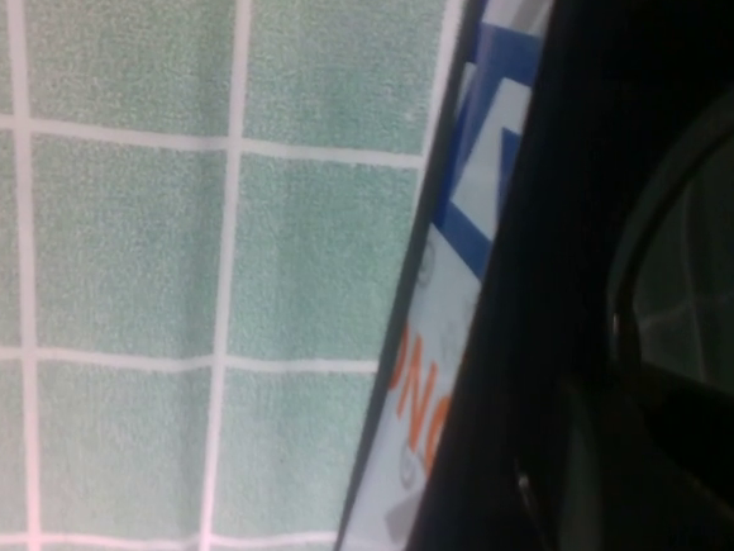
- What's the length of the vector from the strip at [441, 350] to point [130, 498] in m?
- The real-world distance between the strip at [441, 350] and point [130, 498] is approximately 0.082 m.
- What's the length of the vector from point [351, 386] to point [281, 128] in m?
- The real-world distance between point [351, 386] and point [281, 128] is approximately 0.061 m.
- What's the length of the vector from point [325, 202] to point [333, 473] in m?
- The real-world distance between point [325, 202] and point [333, 473] is approximately 0.067 m.
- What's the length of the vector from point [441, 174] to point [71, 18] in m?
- The real-world distance between point [441, 174] and point [71, 18] is approximately 0.075 m.
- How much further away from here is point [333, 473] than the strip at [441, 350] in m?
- The additional distance from the camera to point [333, 473], beyond the strip at [441, 350], is 0.035 m.
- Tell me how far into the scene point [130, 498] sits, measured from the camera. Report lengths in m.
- The depth of point [130, 498] is 0.173 m.
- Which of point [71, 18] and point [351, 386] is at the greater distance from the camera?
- Seen from the camera, of point [71, 18] and point [351, 386] the further one is point [351, 386].
